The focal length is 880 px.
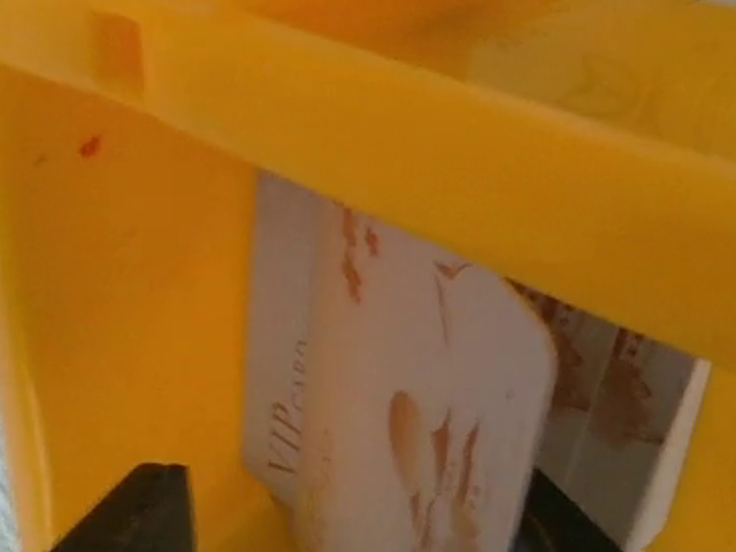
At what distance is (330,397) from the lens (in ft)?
0.39

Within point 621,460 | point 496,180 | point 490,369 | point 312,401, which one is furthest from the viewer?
point 312,401

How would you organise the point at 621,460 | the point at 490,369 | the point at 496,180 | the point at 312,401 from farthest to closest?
the point at 312,401, the point at 621,460, the point at 490,369, the point at 496,180

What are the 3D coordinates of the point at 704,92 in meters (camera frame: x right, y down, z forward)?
(0.032, -0.018, 0.083)

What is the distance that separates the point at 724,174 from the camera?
0.05 meters

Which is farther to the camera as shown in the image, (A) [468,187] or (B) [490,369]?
(B) [490,369]

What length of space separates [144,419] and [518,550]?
6.8 cm

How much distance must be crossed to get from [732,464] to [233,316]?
8.0 cm

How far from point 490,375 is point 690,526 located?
0.288 ft

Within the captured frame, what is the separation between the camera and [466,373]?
0.267 ft

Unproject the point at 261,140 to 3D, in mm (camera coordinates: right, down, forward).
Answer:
(-8, -10, 65)

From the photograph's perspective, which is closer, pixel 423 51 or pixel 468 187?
pixel 468 187

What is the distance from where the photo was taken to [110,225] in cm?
10.9

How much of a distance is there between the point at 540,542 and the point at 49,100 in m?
0.07

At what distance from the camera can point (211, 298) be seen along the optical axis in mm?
129

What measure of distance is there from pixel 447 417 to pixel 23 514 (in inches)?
2.92

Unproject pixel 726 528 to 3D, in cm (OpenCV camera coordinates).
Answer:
(5.6, 3.9, 14.5)

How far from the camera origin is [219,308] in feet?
0.43

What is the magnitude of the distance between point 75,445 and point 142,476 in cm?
4.0

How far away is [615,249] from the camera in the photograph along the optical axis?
50 mm

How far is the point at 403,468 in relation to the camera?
0.10 metres

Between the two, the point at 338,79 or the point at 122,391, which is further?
the point at 122,391

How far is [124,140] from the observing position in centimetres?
10.4
